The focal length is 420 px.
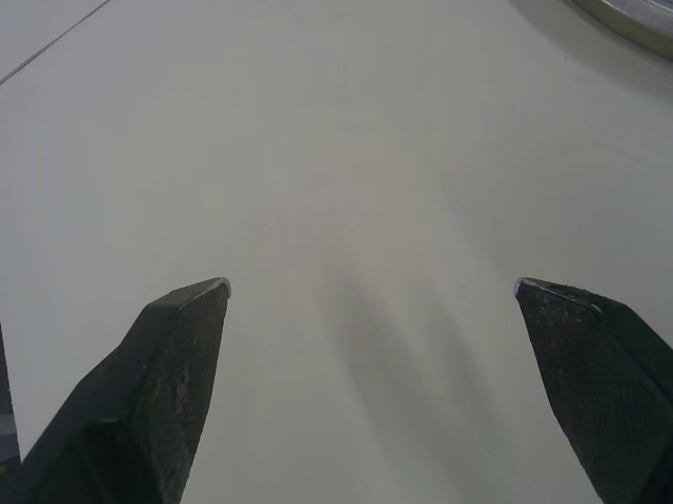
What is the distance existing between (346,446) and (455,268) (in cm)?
7.3

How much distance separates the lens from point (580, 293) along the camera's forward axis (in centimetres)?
8.1

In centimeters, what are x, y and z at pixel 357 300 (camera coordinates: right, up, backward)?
(0.5, -1.8, -15.6)

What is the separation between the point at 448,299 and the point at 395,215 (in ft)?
0.123

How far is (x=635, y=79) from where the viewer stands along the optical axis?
0.473 feet

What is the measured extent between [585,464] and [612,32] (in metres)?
0.151

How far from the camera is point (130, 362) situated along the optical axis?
0.060 metres

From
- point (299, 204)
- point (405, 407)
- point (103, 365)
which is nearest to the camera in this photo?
point (103, 365)

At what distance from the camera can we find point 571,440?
0.258 ft

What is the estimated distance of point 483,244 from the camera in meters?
0.146

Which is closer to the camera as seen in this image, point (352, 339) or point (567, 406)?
point (567, 406)

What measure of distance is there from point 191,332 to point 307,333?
8.5 centimetres

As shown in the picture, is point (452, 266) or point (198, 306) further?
point (452, 266)

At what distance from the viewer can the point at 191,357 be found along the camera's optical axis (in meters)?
0.074

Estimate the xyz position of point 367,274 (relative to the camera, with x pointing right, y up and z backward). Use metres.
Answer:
(0.009, -0.008, -0.157)

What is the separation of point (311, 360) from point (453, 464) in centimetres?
5.9

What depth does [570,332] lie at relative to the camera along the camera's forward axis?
0.079 metres

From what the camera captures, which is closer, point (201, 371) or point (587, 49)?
point (201, 371)

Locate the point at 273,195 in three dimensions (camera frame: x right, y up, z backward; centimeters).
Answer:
(-3.0, 2.5, -17.8)

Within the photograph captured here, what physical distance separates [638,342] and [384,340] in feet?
0.301

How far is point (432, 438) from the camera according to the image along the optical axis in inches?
5.29

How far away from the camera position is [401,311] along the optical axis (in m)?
0.150

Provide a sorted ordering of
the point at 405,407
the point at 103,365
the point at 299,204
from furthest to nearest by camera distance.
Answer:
the point at 299,204
the point at 405,407
the point at 103,365
